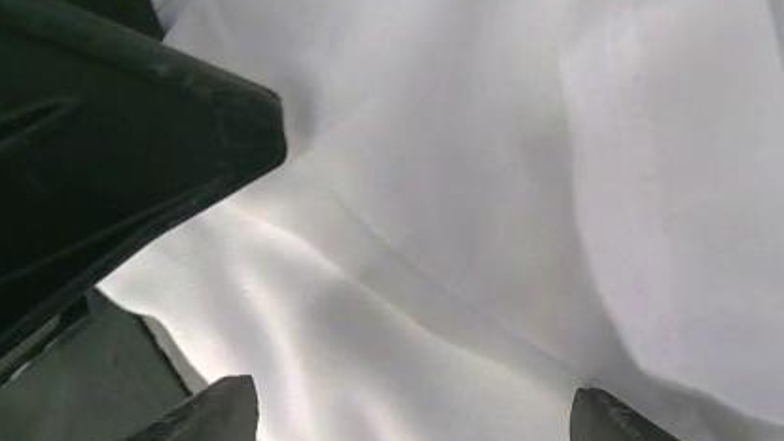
The white cloth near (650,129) — how far ahead of the fingertips along the approach axis?
A: 33 millimetres
B: 47 millimetres
C: 67 millimetres
D: 95 millimetres
Answer: A
So is the white cloth left of the fingers, or right of them?
A: right
B: left
Answer: A
